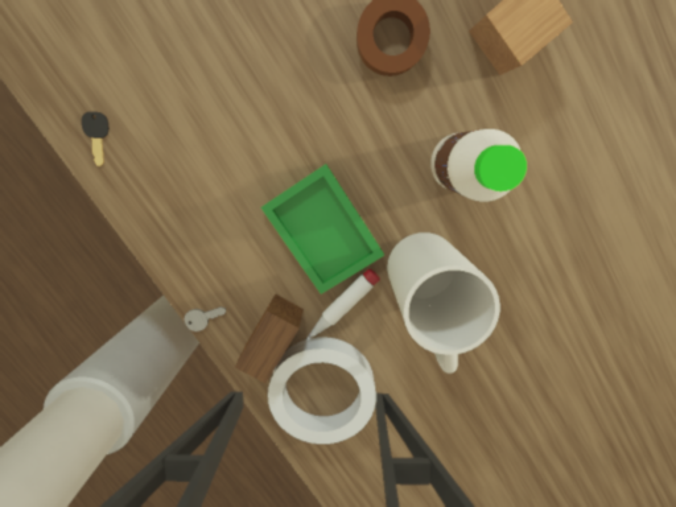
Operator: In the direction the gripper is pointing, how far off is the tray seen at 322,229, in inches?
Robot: 11.1
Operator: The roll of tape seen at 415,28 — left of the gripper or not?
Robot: no
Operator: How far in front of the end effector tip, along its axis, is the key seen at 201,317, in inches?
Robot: 11.2
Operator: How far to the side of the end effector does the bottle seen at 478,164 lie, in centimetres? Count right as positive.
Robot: 9.5
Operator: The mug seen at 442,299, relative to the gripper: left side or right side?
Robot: right
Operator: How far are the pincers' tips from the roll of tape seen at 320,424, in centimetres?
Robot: 34.3
